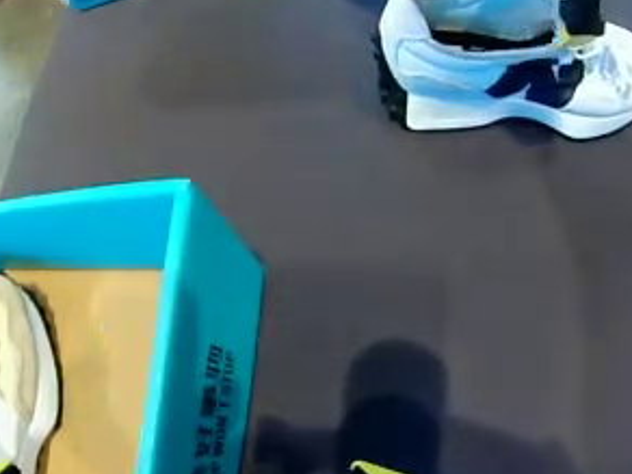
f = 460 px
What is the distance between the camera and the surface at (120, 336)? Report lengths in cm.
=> Around 35.3 cm.
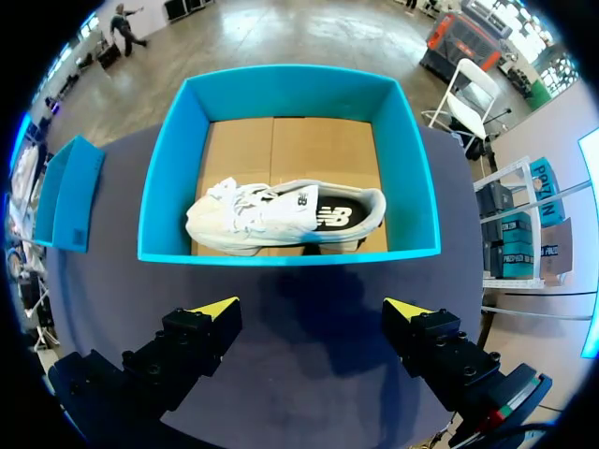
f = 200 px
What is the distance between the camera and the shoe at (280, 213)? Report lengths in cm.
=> Around 22.0 cm.
